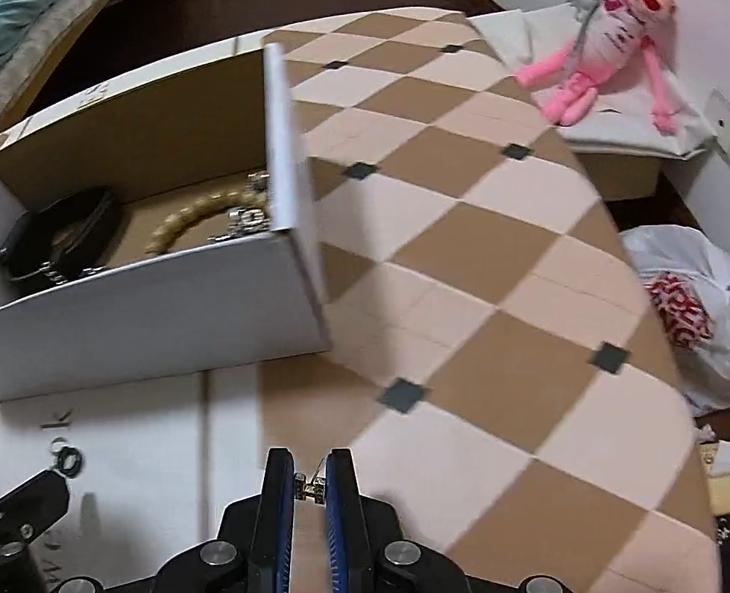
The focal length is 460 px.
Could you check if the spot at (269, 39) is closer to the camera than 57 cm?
Yes.
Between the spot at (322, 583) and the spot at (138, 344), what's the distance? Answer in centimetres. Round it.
11
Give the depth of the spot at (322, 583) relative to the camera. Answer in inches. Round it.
5
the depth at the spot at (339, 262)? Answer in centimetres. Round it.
20
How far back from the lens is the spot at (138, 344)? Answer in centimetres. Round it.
15
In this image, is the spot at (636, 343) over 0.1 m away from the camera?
Yes.
